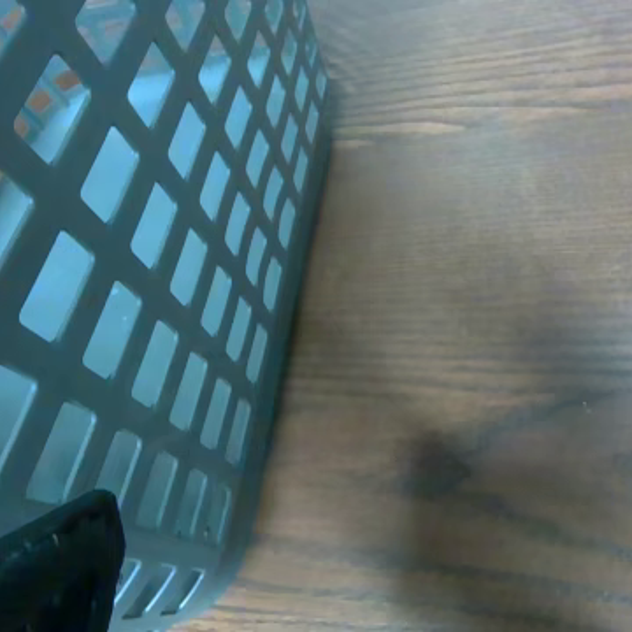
How far is the basket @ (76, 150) displaced sideways from the gripper fingers?
Options: left by 0.08 metres | right by 0.08 metres
left by 0.08 metres
Still short of the basket after the jaws advance 0.043 metres straight ahead?
Options: Yes | No
Yes
